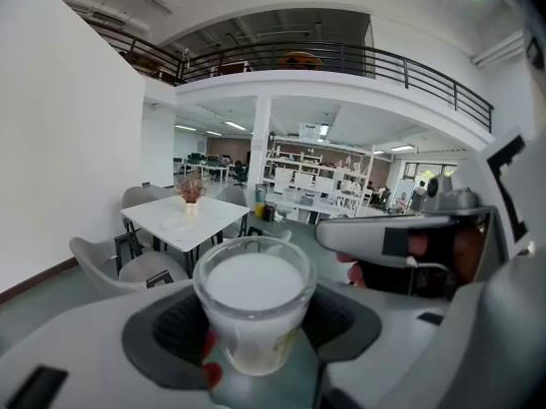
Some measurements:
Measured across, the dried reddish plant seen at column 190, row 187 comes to 15.7 cm.
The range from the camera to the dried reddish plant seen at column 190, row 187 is 89.1 cm.
